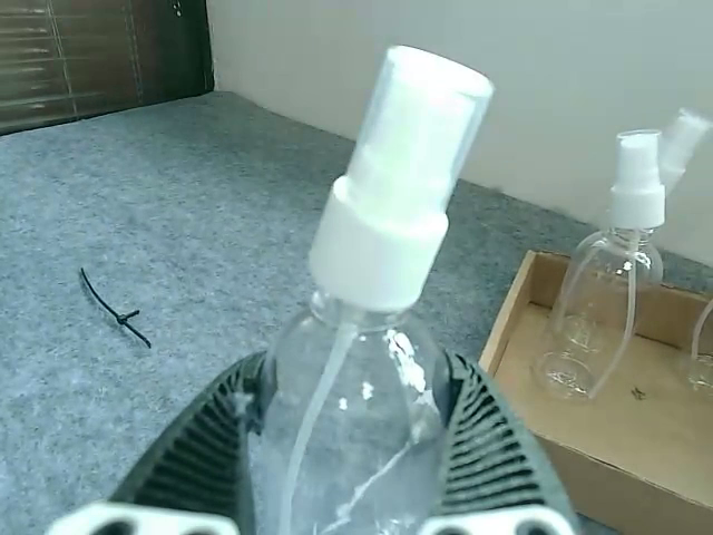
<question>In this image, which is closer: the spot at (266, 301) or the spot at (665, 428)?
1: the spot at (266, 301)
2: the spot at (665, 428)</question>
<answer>2</answer>
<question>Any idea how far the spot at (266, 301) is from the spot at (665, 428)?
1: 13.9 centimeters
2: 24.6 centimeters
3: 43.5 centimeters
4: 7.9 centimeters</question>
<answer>2</answer>
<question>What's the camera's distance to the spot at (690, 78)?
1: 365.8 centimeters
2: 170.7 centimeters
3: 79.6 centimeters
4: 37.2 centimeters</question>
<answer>4</answer>
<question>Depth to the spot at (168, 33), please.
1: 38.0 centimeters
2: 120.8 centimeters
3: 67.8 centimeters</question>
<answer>3</answer>
